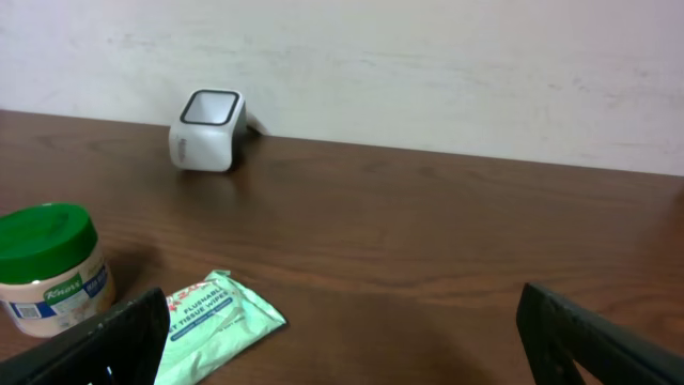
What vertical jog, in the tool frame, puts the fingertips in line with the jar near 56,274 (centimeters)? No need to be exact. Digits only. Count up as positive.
-8
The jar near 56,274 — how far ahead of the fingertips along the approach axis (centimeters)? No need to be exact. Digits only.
11
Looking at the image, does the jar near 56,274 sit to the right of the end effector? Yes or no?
no
